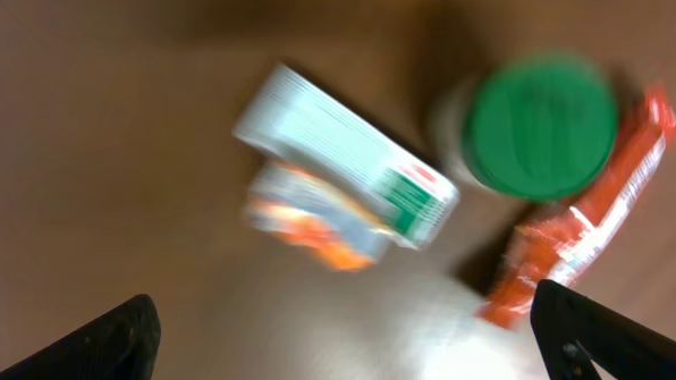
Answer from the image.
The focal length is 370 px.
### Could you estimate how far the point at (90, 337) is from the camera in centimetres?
7.1 cm

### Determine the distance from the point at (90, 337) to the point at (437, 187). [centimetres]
20.8 cm

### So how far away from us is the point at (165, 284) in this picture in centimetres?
26.4 cm

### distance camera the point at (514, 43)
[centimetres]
24.9 cm

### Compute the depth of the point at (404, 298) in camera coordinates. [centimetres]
26.6 cm

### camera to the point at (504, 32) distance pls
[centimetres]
24.8 cm

